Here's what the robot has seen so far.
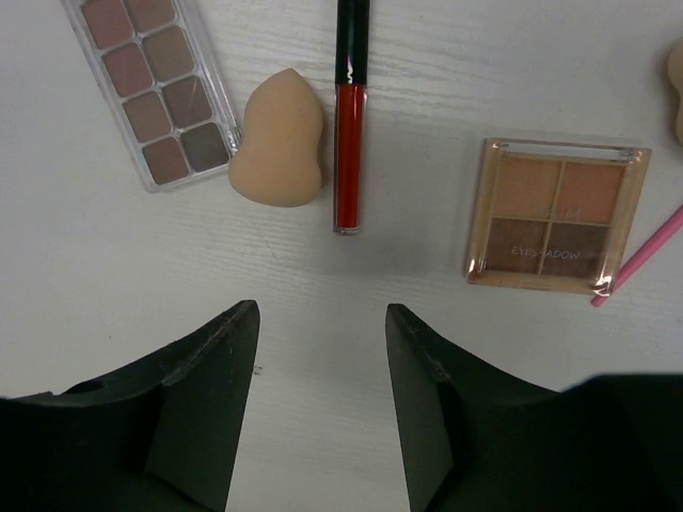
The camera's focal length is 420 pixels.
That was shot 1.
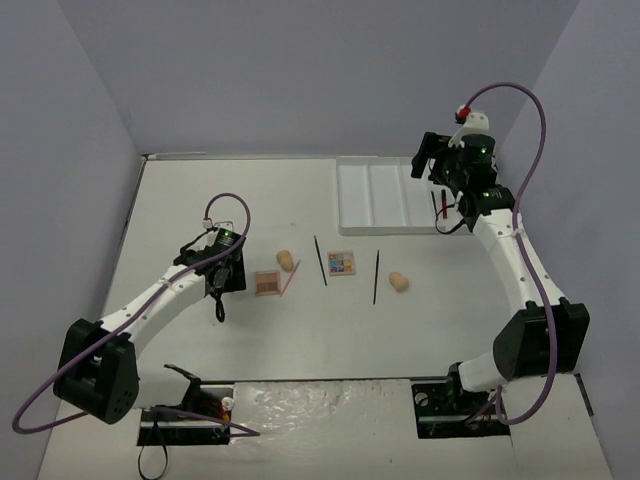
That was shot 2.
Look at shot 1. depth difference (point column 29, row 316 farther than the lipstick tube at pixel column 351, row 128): 5.3 cm
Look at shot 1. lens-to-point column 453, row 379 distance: 7.9 cm
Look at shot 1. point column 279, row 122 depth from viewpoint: 16.2 cm
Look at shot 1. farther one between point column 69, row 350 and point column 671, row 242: point column 69, row 350
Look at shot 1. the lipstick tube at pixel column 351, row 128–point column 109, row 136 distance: 11.6 cm
